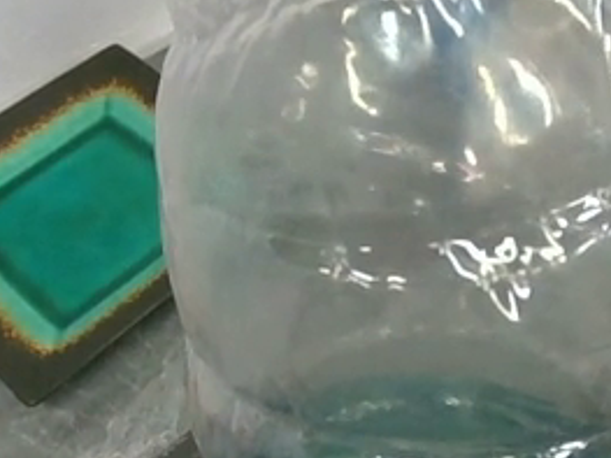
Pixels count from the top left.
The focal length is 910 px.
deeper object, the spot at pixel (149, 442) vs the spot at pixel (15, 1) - the spot at pixel (15, 1)
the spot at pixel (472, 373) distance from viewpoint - 8.1 centimeters
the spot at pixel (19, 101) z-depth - 65.9 centimeters
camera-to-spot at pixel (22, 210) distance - 61.0 centimeters
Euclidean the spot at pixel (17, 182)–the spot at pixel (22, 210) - 2.5 centimeters
